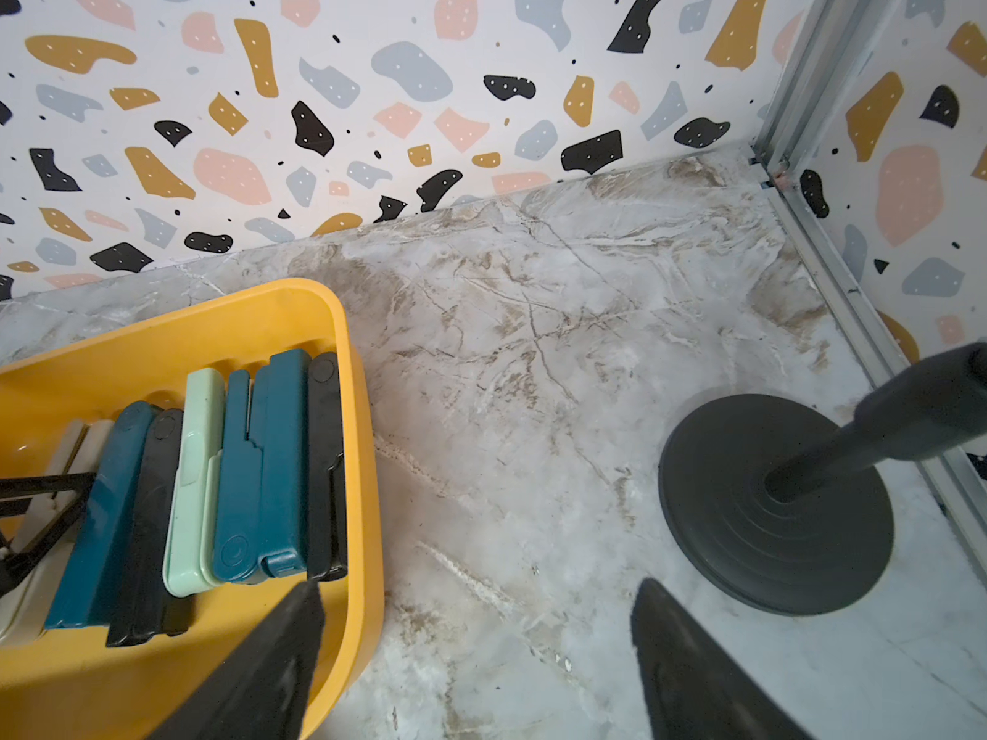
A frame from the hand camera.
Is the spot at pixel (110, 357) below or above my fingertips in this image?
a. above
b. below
a.
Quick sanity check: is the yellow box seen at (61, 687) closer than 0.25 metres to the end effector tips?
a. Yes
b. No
b.
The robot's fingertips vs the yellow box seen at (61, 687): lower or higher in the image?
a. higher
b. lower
a.
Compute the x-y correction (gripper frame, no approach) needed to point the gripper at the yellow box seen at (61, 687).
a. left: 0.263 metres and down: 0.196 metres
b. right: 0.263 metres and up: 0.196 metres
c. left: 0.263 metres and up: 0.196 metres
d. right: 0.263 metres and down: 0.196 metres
a.
